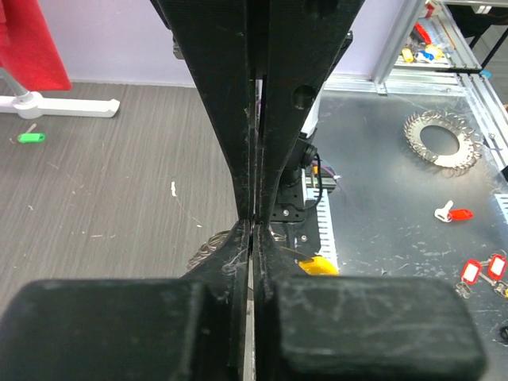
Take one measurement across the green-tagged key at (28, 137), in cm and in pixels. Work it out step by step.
Physical span ≈ 5.0 cm
Endpoints: (17, 138), (44, 137)
Span in the image = √((44 - 17)² + (138 - 137)²) = 27 px
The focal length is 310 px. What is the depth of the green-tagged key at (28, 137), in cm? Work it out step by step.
Depth = focal length × physical span / span in the image = 310 × 5.0 / 27 = 57.4 cm
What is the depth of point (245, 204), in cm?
13.9
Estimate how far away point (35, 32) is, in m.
0.44
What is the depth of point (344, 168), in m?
0.62
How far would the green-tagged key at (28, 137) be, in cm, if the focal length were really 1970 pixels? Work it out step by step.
Depth = focal length × physical span / span in the image = 1970 × 5.0 / 27 = 364.8 cm
